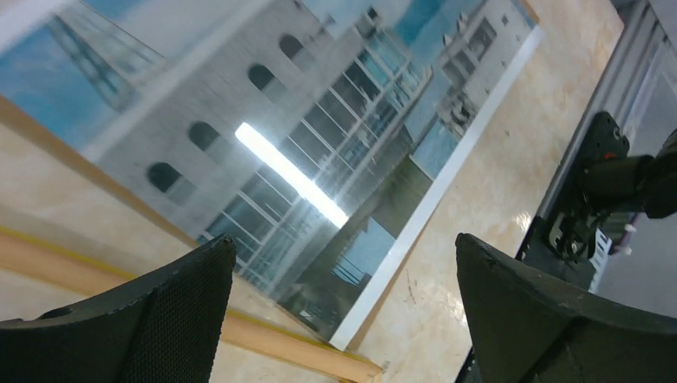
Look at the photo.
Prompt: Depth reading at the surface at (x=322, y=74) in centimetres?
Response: around 29.4 cm

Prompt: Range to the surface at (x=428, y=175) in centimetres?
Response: around 33.3 cm

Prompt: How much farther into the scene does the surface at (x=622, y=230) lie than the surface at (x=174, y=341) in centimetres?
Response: around 37.0 cm

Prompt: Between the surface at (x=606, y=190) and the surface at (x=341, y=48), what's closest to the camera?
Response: the surface at (x=341, y=48)

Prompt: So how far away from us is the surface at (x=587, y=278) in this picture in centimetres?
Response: around 43.0 cm

